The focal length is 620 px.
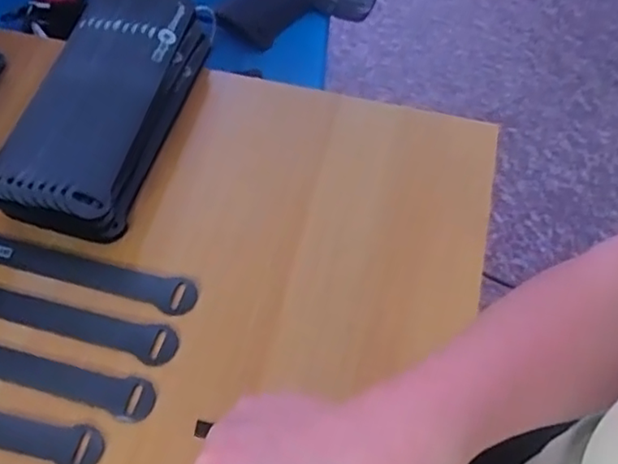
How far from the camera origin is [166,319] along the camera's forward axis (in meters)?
0.41

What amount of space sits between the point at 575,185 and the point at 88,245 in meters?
1.08

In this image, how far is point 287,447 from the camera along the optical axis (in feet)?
0.83

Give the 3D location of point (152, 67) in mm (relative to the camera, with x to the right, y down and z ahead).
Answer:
(-121, -127, 474)

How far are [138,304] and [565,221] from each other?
97.4 cm

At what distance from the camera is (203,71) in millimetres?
538

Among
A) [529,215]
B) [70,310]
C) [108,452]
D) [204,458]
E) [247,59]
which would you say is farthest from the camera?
[529,215]

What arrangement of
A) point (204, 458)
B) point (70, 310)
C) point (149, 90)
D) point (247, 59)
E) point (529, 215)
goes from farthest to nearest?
point (529, 215) > point (247, 59) > point (149, 90) > point (70, 310) > point (204, 458)

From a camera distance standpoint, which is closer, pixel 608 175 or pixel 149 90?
pixel 149 90

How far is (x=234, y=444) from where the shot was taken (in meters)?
0.26

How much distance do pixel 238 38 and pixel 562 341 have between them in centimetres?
49.4

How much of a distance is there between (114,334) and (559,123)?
1217mm

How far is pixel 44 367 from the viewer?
0.40 meters

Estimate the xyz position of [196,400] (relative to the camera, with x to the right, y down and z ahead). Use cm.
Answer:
(-7.1, 10.6, 39.0)

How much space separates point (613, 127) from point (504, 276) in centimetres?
61.4

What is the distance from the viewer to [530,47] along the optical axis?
1.64 meters

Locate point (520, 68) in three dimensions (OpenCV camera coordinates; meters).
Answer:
(0.518, -0.401, 1.509)

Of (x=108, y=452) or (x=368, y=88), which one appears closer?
(x=108, y=452)

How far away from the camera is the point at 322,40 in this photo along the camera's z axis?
0.72 m

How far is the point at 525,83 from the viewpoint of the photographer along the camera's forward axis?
4.771 feet

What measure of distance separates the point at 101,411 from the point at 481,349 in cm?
23.4

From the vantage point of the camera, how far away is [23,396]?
0.39 m

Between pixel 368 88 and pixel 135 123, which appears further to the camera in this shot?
pixel 368 88
